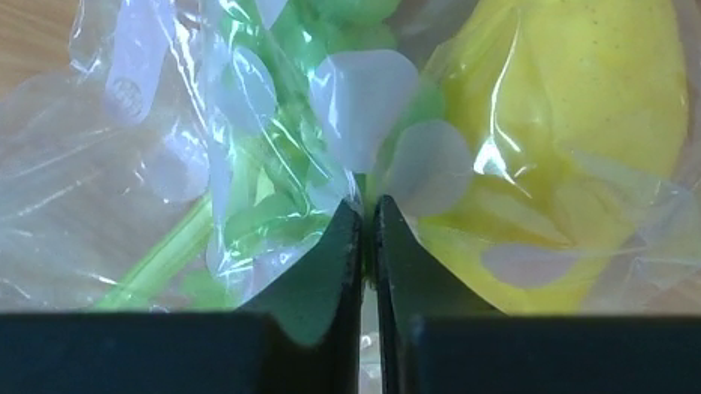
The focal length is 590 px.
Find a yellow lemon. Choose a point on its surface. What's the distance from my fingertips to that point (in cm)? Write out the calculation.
Where the fingertips would meet: at (371, 215), depth ≈ 14.9 cm
Yellow lemon: at (560, 77), depth ≈ 14.7 cm
Ahead = object depth - fingertip depth = 14.7 - 14.9 = -0.2 cm
Right of the fingertips ≈ 4.8 cm
Down from the fingertips ≈ -3.5 cm
Straight-line distance = √(ahead² + right² + down²) = √((-0.2)² + 4.8² + (-3.5)²) = 5.9 cm
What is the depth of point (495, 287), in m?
0.153
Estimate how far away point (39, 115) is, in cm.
32.8
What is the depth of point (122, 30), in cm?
27.6
